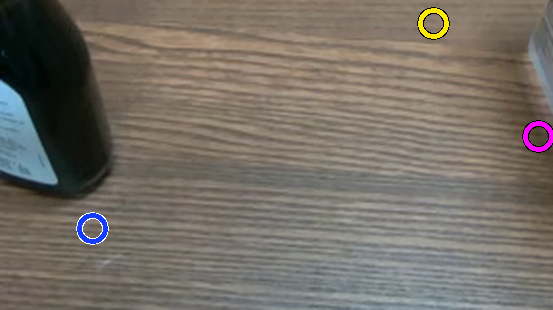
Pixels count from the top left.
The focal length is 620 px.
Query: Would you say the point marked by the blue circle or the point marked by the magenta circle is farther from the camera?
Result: the point marked by the magenta circle
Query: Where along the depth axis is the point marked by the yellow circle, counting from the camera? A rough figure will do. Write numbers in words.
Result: two hundred ninety-one millimetres
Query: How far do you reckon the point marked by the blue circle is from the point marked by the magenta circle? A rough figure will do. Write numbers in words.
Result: one hundred eighty millimetres
